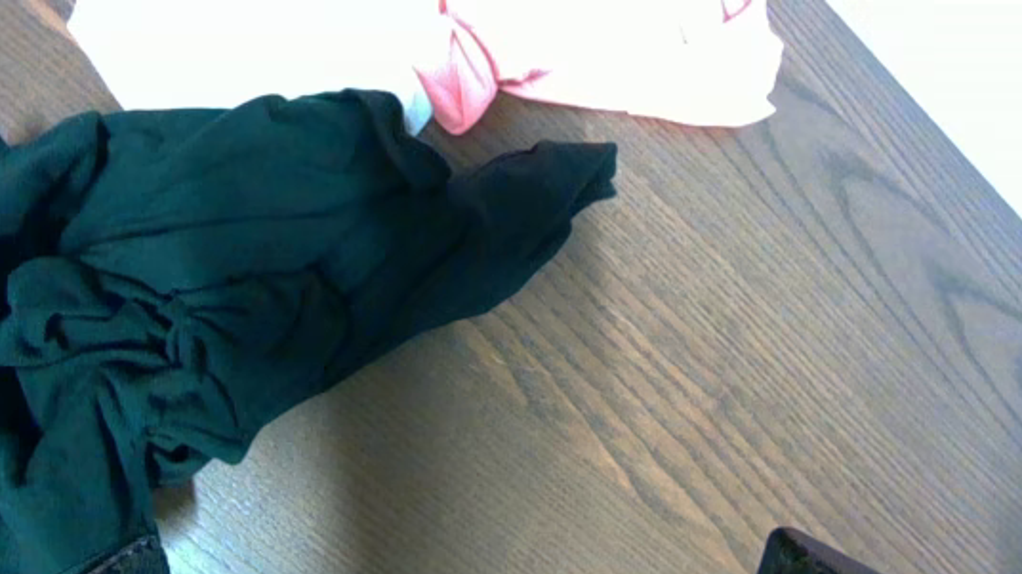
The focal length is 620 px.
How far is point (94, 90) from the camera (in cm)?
24.4
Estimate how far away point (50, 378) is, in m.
0.177
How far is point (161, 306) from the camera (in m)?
0.200
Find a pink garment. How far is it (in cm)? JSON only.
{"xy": [672, 60], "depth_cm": 33.3}
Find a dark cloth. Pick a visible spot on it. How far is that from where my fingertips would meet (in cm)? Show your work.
Where the fingertips would meet: pixel (445, 563), depth ≈ 9.5 cm
Dark cloth: pixel (155, 267), depth ≈ 19.7 cm
Ahead = object depth − fingertip depth = 19.7 − 9.5 = 10.2 cm
Right of the fingertips ≈ -9.4 cm
Down from the fingertips ≈ -5.8 cm
Total distance = √(ahead² + right² + down²) = √(10.2² + (-9.4)² + (-5.8)²) = 15.0 cm
